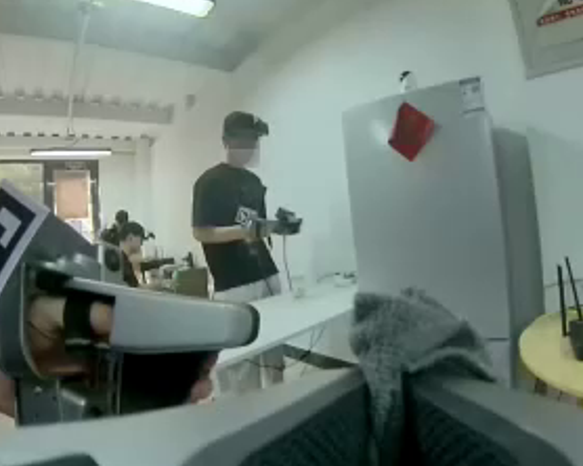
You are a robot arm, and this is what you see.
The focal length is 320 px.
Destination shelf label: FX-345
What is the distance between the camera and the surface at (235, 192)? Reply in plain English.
The camera is 163 centimetres from the surface at (235, 192).
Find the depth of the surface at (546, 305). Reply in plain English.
Somewhere near 96 centimetres.
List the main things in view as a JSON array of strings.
["refrigerator", "grey cloth", "person standing in a black T-shirt", "white table", "yellow table", "ceiling light", "gripper"]
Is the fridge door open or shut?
The fridge door is shut.
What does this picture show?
It shows a bright room where a person in a black T-shirt and cap stands at a white table holding a device, with a tall fridge to the right and a grey cloth draped in the foreground.
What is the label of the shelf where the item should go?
The item should go to the shelf labelled FX-345.
